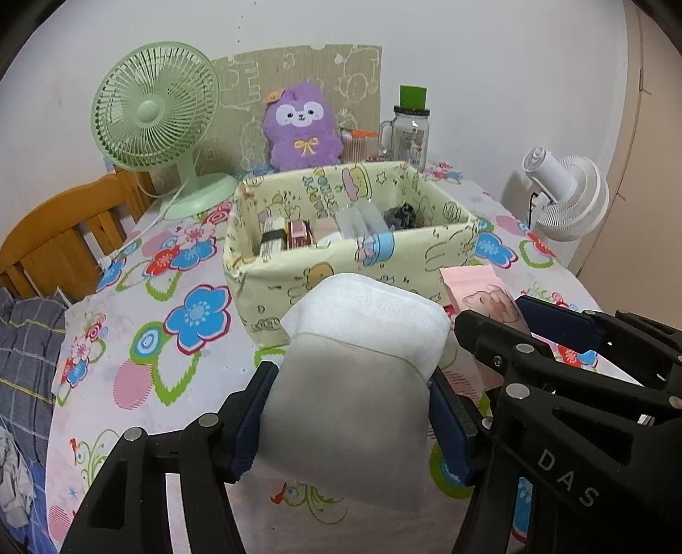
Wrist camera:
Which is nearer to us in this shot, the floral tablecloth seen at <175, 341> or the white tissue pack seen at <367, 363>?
white tissue pack

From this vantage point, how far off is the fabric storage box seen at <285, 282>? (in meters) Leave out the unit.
0.178

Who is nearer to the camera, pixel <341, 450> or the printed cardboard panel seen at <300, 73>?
pixel <341, 450>

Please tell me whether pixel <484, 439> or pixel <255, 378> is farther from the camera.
pixel <255, 378>

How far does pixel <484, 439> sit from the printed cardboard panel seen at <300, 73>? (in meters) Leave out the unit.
0.642

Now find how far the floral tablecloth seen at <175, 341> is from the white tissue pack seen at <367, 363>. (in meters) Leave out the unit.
0.231

